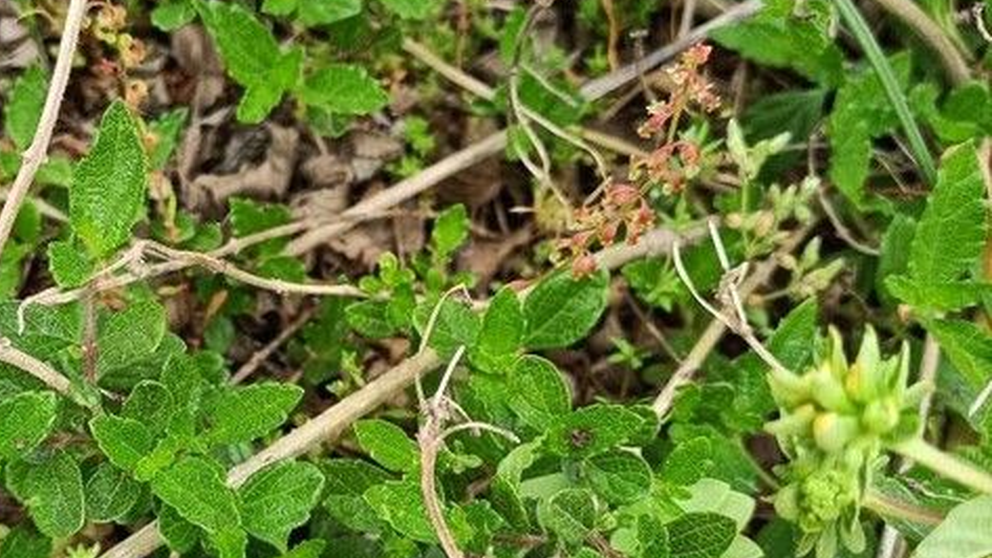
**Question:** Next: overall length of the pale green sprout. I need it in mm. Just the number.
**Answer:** 46

